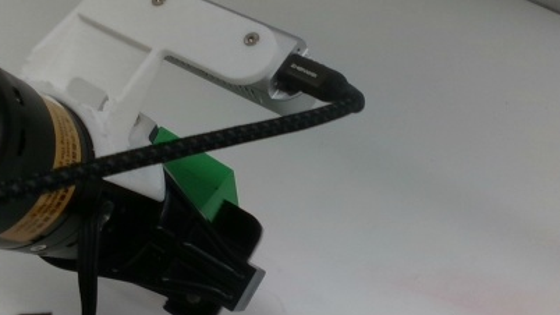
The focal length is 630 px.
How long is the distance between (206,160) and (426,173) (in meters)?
0.187

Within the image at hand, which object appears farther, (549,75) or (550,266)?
(549,75)

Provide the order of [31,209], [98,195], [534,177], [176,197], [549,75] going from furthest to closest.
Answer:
[549,75]
[534,177]
[176,197]
[98,195]
[31,209]

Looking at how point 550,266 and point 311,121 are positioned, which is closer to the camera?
point 311,121

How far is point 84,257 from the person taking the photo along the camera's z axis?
0.741 ft

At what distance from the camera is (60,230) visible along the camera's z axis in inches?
8.49

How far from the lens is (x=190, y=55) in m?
0.208

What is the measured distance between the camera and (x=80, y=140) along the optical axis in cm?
21.0

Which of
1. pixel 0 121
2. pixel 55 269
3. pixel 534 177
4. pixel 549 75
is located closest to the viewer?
pixel 0 121

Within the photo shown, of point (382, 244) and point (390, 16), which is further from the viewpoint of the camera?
point (390, 16)

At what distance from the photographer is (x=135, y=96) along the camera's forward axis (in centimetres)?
22.1

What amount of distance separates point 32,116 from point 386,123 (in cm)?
33.1

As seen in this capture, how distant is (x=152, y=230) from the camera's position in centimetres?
25.2

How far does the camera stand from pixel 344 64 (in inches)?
20.00

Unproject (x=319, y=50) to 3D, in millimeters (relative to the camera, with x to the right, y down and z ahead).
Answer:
(32, -86, 514)

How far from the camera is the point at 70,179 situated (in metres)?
0.177

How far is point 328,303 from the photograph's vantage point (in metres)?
0.414

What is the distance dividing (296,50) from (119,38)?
0.066 m

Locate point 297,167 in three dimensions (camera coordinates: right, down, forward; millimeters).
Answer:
(13, 8, 462)

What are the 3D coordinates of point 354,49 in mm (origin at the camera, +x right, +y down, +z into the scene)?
(61, -88, 516)

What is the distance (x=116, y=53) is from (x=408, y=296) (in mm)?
272

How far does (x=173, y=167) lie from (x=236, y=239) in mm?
52

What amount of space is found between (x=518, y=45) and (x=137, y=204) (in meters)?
0.388
